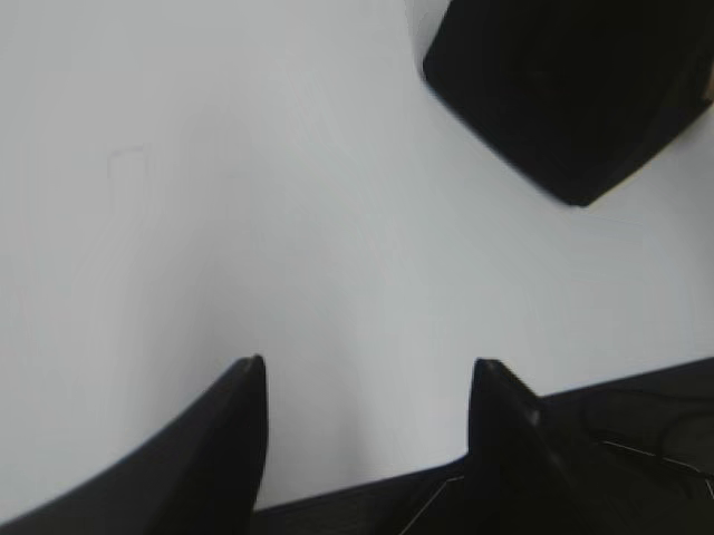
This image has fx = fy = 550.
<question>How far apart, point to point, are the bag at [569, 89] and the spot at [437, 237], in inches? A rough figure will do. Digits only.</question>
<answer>5</answer>
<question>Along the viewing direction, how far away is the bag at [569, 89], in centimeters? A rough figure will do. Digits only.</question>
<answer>30</answer>
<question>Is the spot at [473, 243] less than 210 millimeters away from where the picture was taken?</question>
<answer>no</answer>
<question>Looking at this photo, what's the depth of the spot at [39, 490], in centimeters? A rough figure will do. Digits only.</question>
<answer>32</answer>
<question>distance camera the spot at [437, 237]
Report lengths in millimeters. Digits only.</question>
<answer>363</answer>
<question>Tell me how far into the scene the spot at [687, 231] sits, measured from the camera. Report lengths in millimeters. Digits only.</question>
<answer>357</answer>
